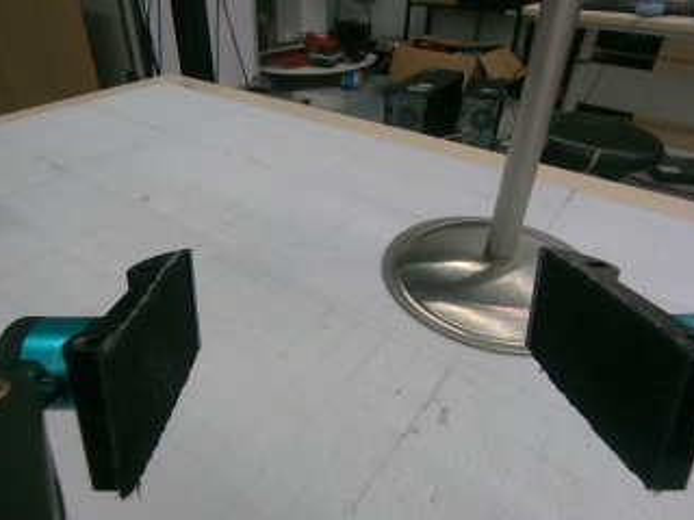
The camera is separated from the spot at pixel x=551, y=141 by 110.1 cm.
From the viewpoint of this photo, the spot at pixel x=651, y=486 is 7.3 cm away.
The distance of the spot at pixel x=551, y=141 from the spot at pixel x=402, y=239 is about 89.4 cm.
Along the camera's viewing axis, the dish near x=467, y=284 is 30.5 cm out.
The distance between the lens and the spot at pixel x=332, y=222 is 37.5 cm.
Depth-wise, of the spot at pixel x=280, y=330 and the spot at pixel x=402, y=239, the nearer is the spot at pixel x=280, y=330.
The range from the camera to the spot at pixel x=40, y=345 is 7.1 cm.
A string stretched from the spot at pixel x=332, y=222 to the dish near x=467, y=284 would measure 12.1 cm.
